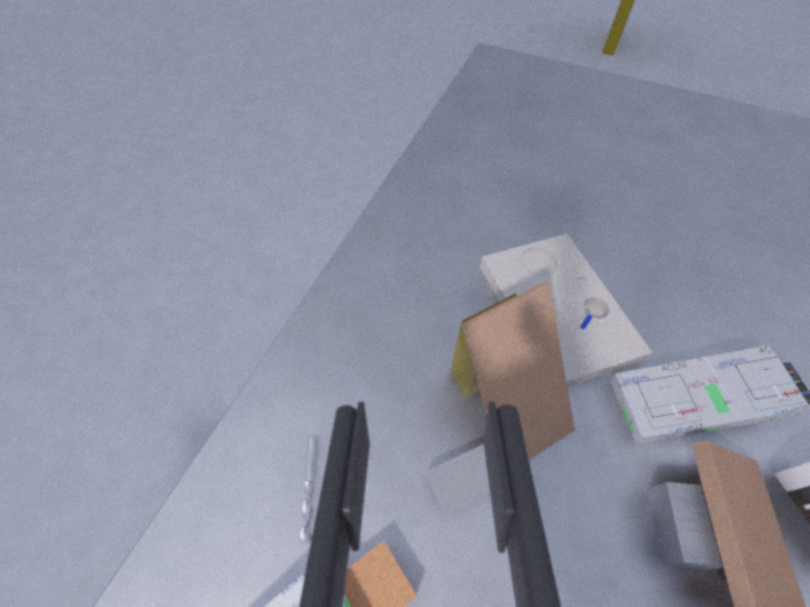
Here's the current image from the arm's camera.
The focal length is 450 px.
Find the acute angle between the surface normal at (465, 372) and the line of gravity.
90°.
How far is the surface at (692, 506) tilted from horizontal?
0°.
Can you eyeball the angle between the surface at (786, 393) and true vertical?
80°.
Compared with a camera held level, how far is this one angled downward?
57°.
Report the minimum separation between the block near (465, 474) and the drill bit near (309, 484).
10.0 cm.
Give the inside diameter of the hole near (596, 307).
2.7 cm.
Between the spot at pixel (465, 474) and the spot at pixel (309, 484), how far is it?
13.6 cm.
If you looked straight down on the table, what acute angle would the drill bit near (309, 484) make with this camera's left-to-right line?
88°.
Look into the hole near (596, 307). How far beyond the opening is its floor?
1.5 cm.
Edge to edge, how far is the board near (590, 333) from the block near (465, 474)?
9.2 cm.
